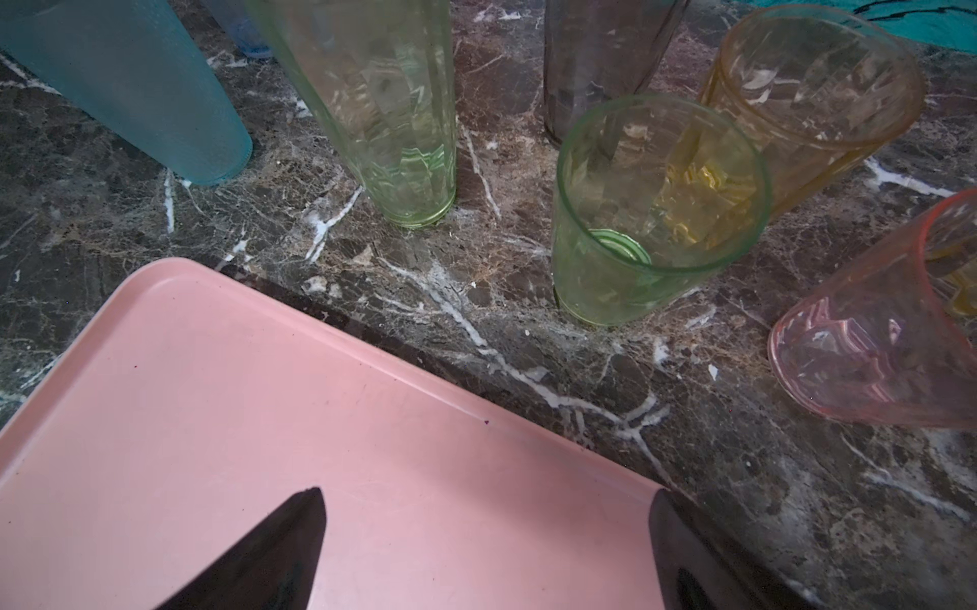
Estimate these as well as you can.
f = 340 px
What two moves in the plane perpendicular to the gripper's axis would put the TCP in line with the frosted tumbler at (113, 52) (cm)? A rough figure will do.
Answer: Left by 19 centimetres, up by 12 centimetres
Does the TCP fall short of the frosted tumbler at (113, 52) after 6.3 centimetres along its heading?
Answer: Yes
